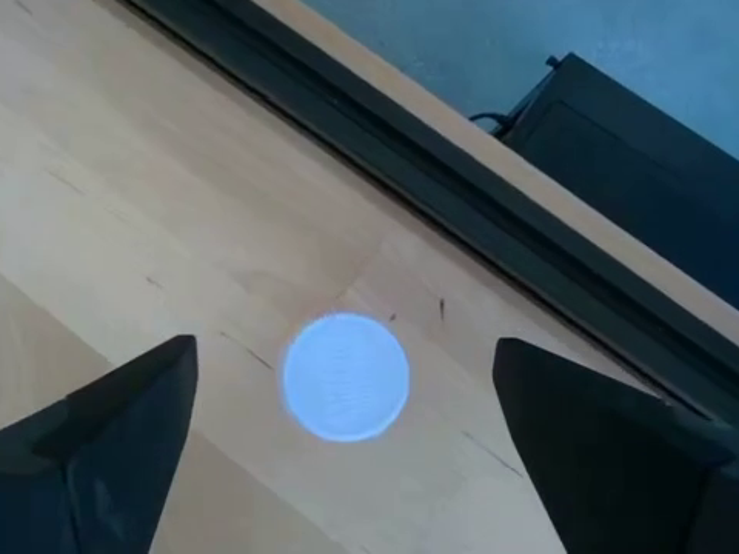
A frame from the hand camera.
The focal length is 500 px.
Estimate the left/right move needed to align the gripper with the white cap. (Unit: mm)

2 to the left

